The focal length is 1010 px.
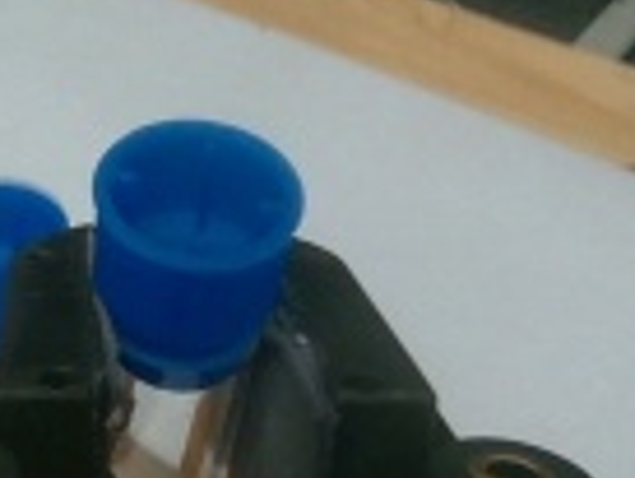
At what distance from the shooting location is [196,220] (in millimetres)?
76

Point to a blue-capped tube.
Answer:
(196, 252)

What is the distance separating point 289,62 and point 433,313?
0.128 meters

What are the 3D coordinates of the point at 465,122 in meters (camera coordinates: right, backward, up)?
(0.048, -0.369, 0.040)

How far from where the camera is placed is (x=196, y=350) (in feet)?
0.248

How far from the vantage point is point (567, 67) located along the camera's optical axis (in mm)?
445

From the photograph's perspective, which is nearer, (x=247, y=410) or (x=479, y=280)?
(x=247, y=410)

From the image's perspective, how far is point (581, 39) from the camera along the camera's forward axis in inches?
64.50

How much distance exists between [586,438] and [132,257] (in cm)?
22.4

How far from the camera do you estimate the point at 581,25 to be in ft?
5.722

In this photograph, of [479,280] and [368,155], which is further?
[368,155]

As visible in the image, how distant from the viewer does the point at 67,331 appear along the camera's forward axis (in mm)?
77

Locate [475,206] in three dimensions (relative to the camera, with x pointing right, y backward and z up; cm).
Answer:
(4.7, -33.7, 1.0)

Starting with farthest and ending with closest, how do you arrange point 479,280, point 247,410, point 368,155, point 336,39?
1. point 336,39
2. point 368,155
3. point 479,280
4. point 247,410

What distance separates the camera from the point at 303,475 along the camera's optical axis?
78 mm

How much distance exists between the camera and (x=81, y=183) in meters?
0.316

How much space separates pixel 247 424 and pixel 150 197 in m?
0.022
